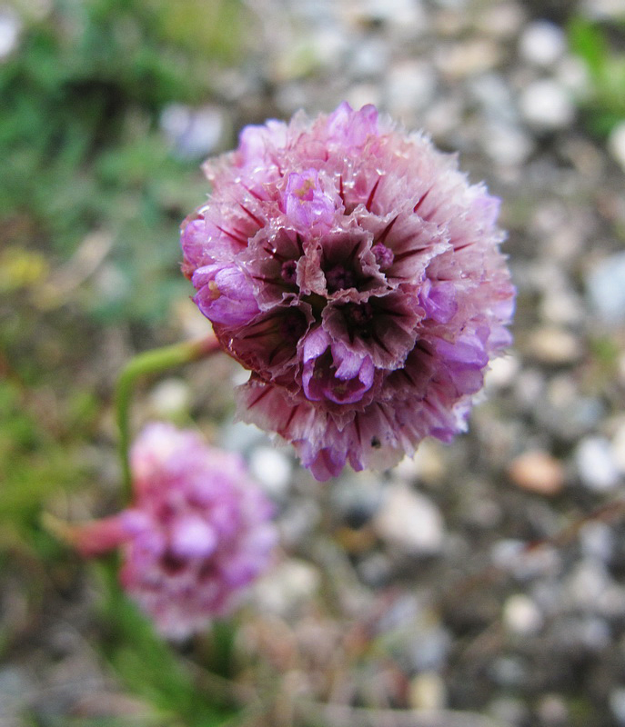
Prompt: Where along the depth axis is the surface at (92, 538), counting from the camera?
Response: about 3.6 inches

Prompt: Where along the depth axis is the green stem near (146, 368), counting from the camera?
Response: about 2.8 inches

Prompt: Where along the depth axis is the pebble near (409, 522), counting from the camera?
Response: about 4.8 inches

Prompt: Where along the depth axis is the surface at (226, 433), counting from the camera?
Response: about 5.0 inches

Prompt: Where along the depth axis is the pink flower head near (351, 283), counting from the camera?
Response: about 2.5 inches

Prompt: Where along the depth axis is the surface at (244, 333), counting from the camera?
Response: about 2.5 inches

